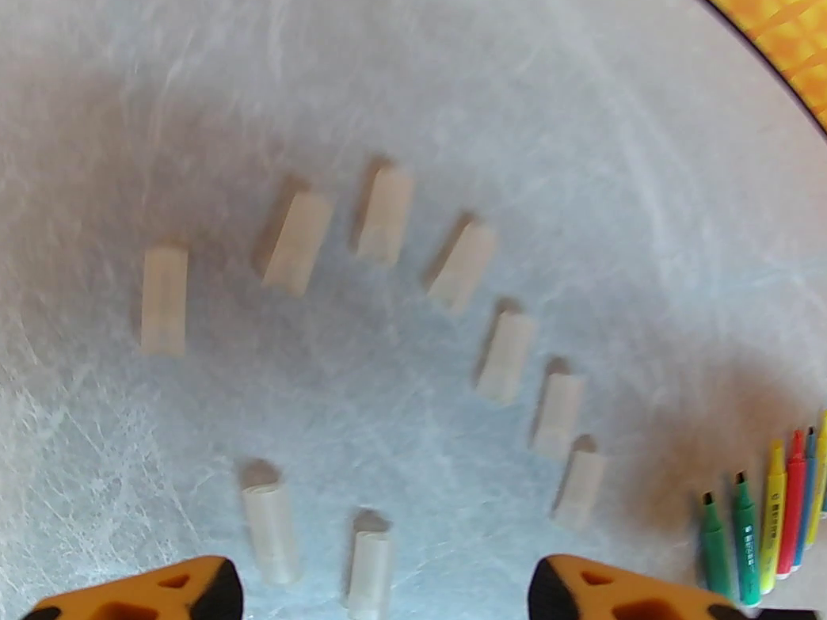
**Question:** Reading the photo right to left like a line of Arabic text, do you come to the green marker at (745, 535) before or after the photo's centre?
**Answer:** Before

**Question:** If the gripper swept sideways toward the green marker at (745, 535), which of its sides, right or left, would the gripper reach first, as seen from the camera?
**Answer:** Left

